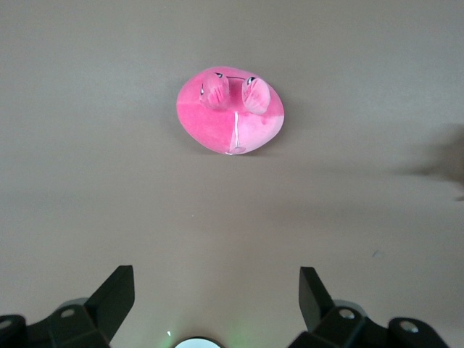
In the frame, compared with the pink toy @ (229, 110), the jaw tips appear lower.
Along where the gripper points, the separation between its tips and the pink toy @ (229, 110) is 27.8 centimeters.
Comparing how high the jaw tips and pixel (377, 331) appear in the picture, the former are higher.
